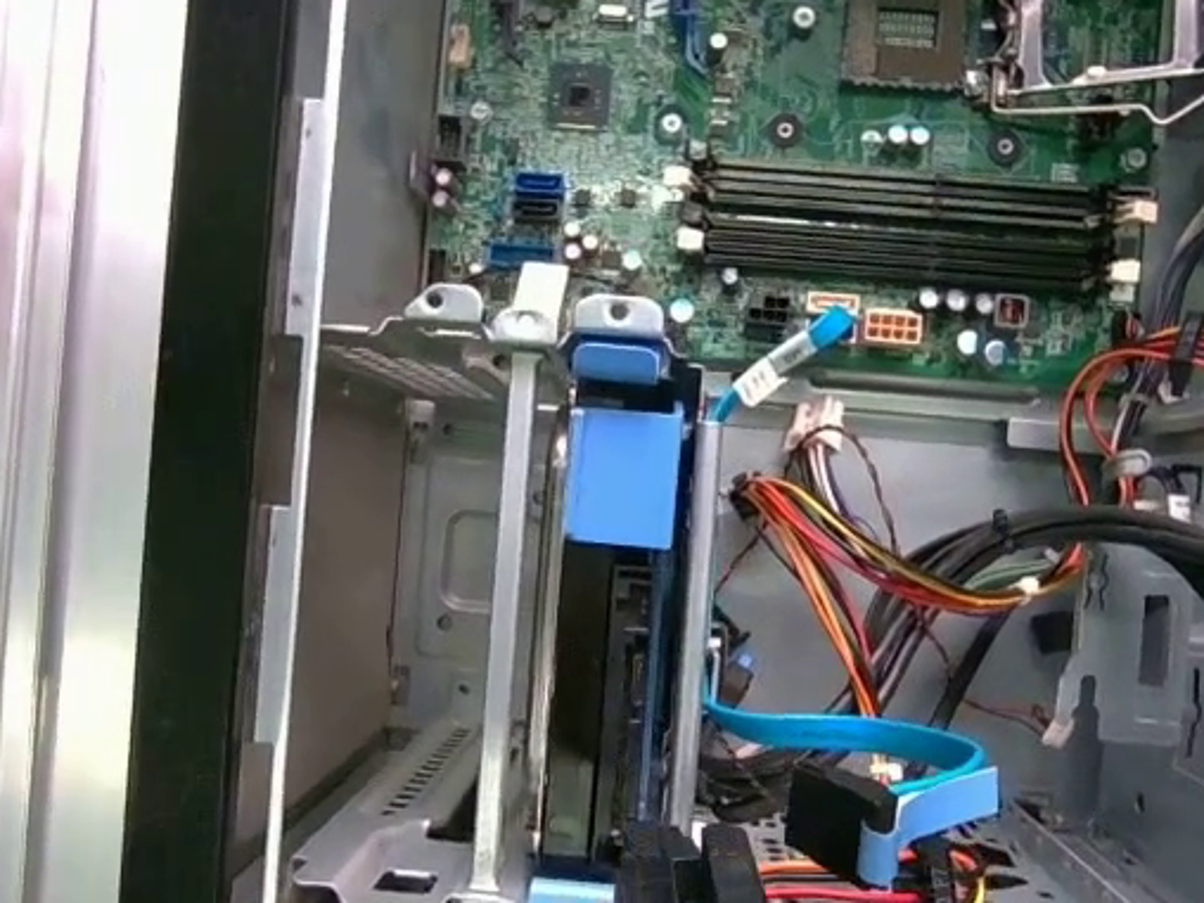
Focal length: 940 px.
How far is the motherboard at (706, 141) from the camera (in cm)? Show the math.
Real size ≈ 24.4 cm
Opposite edges: (438, 134), (1151, 154)
Size in pixels = √((1151 − 438)² + (154 − 134)²) = 713 px
Distance = focal length × real size / size in pixels = 940 × 24.4 / 713 = 32.2 cm
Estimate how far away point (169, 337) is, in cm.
16.9
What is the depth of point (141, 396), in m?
0.347
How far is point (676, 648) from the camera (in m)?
0.194
